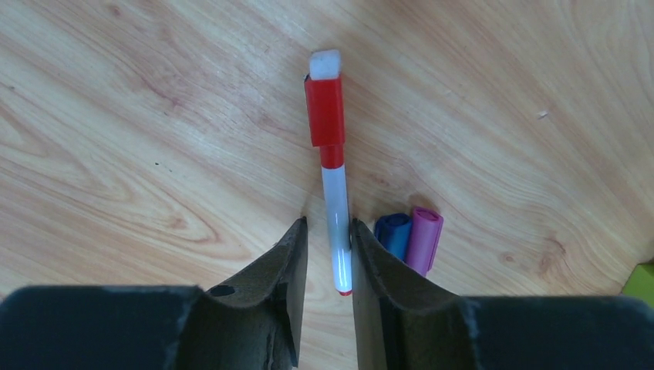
Operator: Checking: how far is the spot at pixel (114, 133) from my camera right now?
A) 26.0 cm
B) 13.2 cm
C) 6.7 cm
Robot: B
Operator: In this picture, how far from the camera is the spot at pixel (386, 186)?
A) 26.0 cm
B) 14.1 cm
Robot: B
Operator: Check: the spot at pixel (369, 112) nearer than 5.5 cm to camera?
A) Yes
B) No
Robot: B
